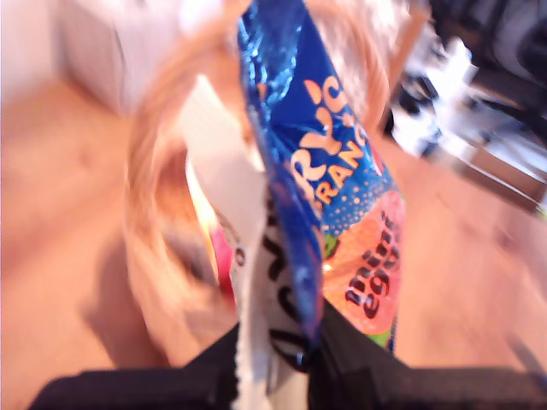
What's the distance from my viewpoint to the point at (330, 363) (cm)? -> approx. 8.3 centimetres
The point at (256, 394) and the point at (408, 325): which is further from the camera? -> the point at (408, 325)
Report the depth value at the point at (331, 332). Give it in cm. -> approx. 9.4 centimetres
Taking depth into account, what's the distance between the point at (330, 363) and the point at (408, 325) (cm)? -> approx. 33.9 centimetres
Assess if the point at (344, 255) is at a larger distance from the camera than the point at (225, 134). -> yes
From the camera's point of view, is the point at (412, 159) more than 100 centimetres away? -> no
